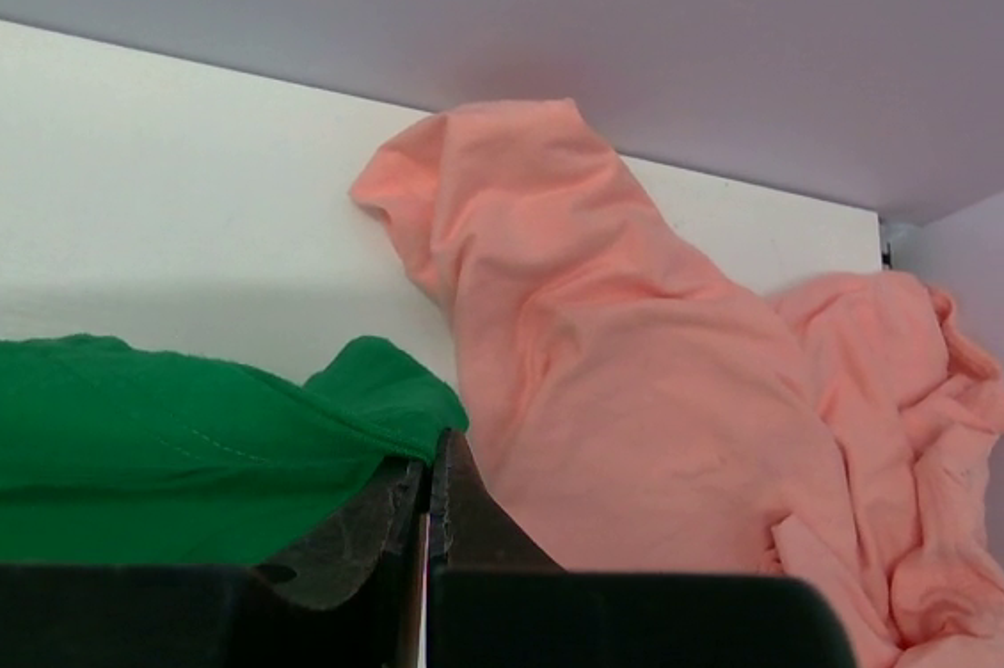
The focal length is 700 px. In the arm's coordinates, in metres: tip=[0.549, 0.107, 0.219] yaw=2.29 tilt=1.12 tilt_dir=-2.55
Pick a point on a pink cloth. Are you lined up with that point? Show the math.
Pink cloth: at (676, 421)
Where the gripper would land if it went straight down: (341, 487)
Offset right in the picture: about 0.175 m
Offset up in the picture: about 0.037 m
Picture right, in the arm's axes = (cos(yaw), sin(yaw)) = (cos(2.29), sin(2.29)) = (-0.659, 0.752)
Picture up, in the arm's axes = (-sin(yaw), cos(yaw)) = (-0.752, -0.659)
Move = offset right * picture right + offset up * picture up = 0.175 * (-0.659, 0.752) + 0.037 * (-0.752, -0.659) = (-0.143, 0.107) m
Goal = tip + move = (0.549, 0.107) + (-0.143, 0.107) = (0.406, 0.214) m
Length of the move = sqrt((-0.143)^2 + 0.107^2) = 0.179 m
Lined up (within 0.02 m)? 0.179 >= 0.02, so no
